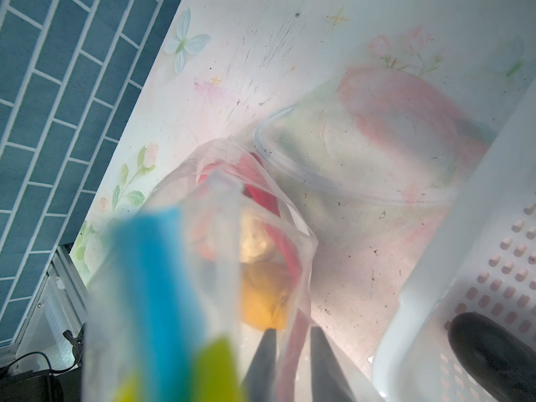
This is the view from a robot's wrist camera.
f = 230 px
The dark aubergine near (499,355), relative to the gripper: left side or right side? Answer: right
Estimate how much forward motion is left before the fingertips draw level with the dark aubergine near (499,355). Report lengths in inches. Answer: 1.4
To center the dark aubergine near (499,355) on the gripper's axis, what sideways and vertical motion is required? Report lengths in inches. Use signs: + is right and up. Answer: [5.8, -2.7]
